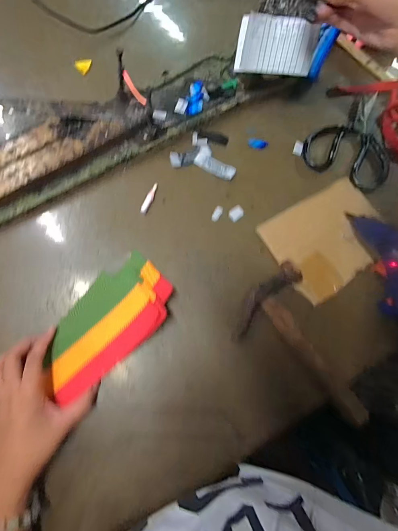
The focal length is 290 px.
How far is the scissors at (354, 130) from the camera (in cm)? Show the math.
Edge pixels: (364, 94), (364, 193)
Physical size across the view ≈ 15.6 cm
Size in the image = 193 - 94 = 99 px
Distance from the camera = focal length · physical size / size in the image = 290 · 15.6 / 99 = 45.7 cm
